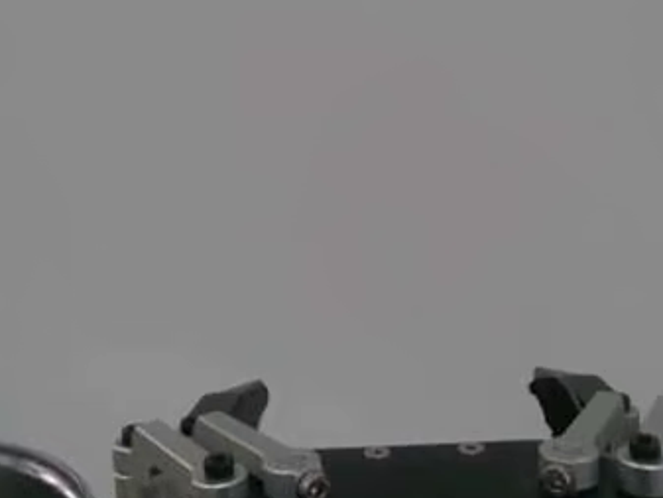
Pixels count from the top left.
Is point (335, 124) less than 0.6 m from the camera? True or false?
true
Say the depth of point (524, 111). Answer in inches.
15.5 in from the camera.
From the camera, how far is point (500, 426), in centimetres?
Looks like 42.8 cm.
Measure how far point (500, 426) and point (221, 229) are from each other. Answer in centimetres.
25.1 cm or so.
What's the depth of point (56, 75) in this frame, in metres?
Estimated at 0.558 m.
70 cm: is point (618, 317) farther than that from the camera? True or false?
false
